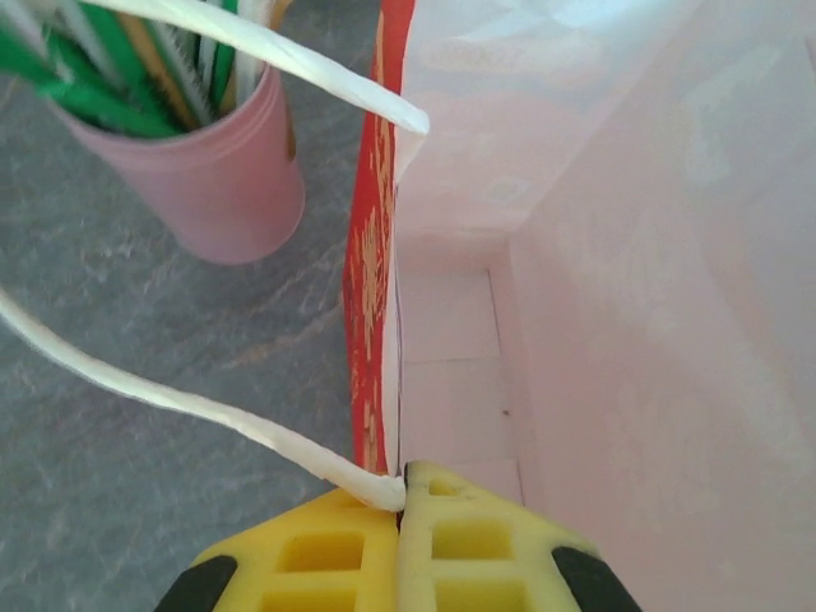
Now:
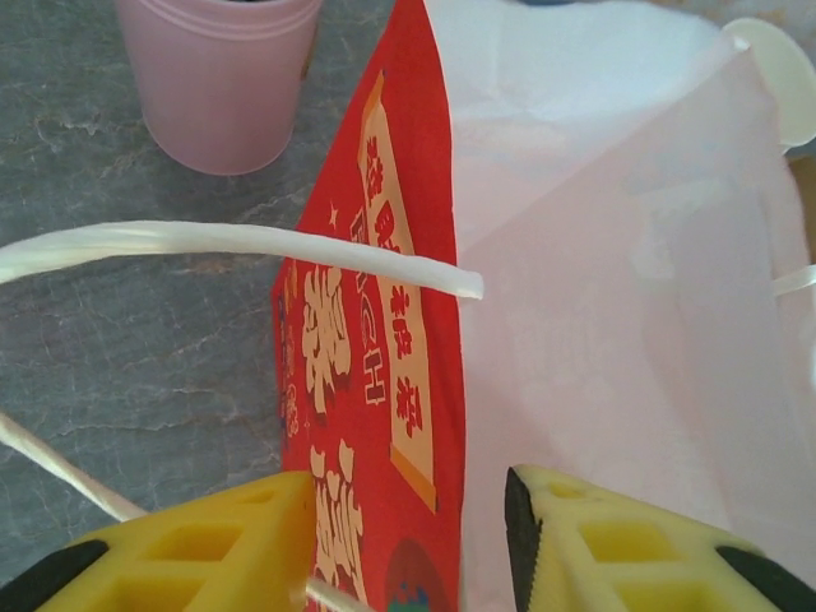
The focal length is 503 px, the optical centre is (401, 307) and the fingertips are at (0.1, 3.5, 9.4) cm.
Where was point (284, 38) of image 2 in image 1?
[260, 135]
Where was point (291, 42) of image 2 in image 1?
[267, 136]
